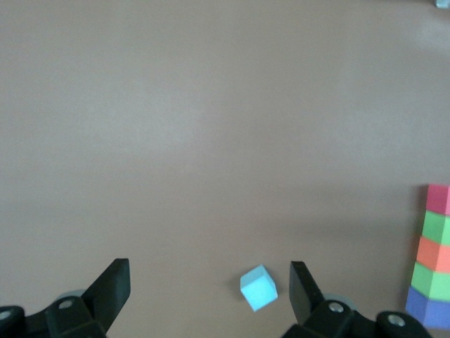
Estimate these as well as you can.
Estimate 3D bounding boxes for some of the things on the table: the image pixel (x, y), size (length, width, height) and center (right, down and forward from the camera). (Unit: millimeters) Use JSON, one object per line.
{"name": "light blue cube", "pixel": [257, 286], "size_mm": [70, 69, 61], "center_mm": [77, 261, 613]}

